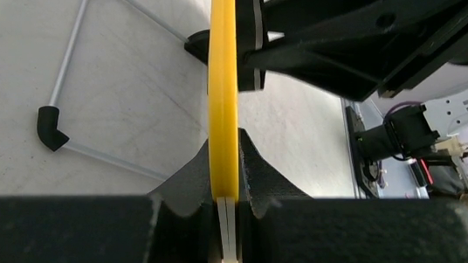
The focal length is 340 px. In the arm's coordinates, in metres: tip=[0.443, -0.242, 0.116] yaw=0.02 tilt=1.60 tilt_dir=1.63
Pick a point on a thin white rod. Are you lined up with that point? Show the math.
Thin white rod: at (61, 77)
Spot straight below the gripper: (97, 205)
Error right in the picture ~ -0.050 m
Error up in the picture ~ 0.066 m
Picture right, in the arm's axes = (cos(yaw), sin(yaw)) = (cos(0.02), sin(0.02)) = (1.000, 0.020)
Picture up, in the arm's axes = (-sin(yaw), cos(yaw)) = (-0.020, 1.000)
Move = error right * picture right + error up * picture up = -0.050 * (1.000, 0.020) + 0.066 * (-0.020, 1.000) = (-0.051, 0.065) m
Goal = tip + move = (0.443, -0.242) + (-0.051, 0.065) = (0.392, -0.177) m
Distance to move = sqrt((-0.051)**2 + 0.065**2) = 0.083 m
Lined up (within 0.02 m)? 0.083 >= 0.02, so no
